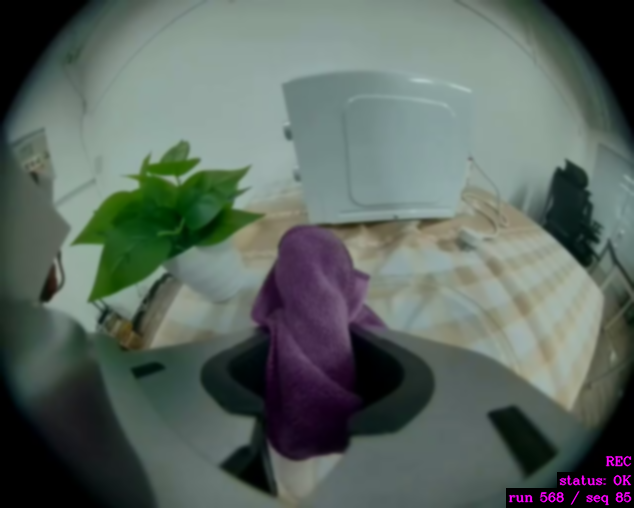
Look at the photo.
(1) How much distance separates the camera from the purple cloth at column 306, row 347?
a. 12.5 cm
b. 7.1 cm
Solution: b. 7.1 cm
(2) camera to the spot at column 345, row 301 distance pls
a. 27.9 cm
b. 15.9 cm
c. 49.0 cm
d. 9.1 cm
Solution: d. 9.1 cm
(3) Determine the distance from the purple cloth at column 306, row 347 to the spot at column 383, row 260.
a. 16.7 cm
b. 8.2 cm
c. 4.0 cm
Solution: a. 16.7 cm
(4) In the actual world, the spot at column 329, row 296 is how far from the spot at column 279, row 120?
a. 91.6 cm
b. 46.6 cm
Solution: a. 91.6 cm
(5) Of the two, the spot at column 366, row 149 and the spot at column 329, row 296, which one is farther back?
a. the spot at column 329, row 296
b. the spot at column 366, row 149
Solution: b. the spot at column 366, row 149
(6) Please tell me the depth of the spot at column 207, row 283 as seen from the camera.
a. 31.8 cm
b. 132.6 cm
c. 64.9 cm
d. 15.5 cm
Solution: d. 15.5 cm
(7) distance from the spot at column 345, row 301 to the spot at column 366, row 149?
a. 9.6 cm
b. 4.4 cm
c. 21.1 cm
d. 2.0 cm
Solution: c. 21.1 cm
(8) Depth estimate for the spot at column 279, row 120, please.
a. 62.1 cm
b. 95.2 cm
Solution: a. 62.1 cm
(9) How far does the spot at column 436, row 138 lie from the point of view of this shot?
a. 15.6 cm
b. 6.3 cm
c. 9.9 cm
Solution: a. 15.6 cm
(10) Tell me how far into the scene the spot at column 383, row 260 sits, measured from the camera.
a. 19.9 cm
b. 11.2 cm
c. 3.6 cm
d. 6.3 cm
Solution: a. 19.9 cm
